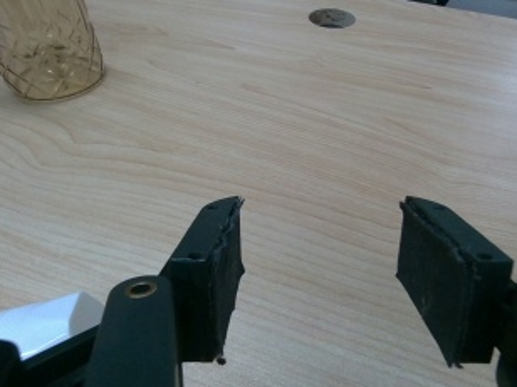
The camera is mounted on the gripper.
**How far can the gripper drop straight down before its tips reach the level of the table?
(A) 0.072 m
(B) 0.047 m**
A

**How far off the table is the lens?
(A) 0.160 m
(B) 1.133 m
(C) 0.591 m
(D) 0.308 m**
A

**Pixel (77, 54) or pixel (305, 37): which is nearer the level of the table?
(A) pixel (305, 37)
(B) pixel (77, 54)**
A

